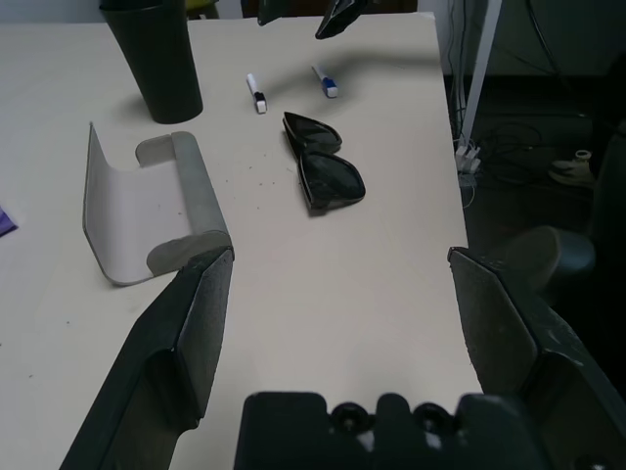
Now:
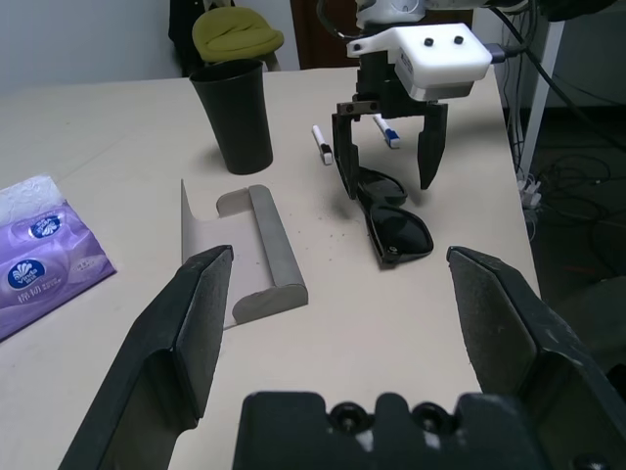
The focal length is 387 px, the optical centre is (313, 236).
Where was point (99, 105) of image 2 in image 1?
[2, 47]
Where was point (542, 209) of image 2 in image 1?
[481, 173]
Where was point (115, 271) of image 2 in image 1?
[16, 227]
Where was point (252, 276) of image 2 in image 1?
[171, 224]
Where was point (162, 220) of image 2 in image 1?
[75, 172]
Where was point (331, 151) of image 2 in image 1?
[264, 99]
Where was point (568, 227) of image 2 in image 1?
[504, 191]
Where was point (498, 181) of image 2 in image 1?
[432, 130]
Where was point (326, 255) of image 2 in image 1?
[254, 203]
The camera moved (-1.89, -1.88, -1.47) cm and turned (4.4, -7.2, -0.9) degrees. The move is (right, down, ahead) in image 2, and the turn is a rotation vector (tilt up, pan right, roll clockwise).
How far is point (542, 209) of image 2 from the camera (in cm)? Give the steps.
Match in image 1: (481, 173)
Lens distortion: small
Corrected for the turn = (481, 173) rotated by (-4.4, 7.2, 0.9) degrees = (541, 203)
Disparity in y = 203 − 209 = -6 px, too small to triangulate
Depth ≈ 143.5 cm
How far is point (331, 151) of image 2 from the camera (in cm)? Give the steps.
Match in image 1: (264, 99)
Lens distortion: small
Corrected for the turn = (264, 99) rotated by (-4.4, 7.2, 0.9) degrees = (315, 132)
Disparity in y = 132 − 151 = -19 px
Pixels from centre = 132 − 236 = -104 px
Depth = (focal length × move down − pixels from centre × move ahead) / disparity = (387 × (-1.88) − (-104) × (-1.47)) / (-19) = (-727.56 − 152.88) / (-19) = -880.44 / (-19) = 46.3 cm
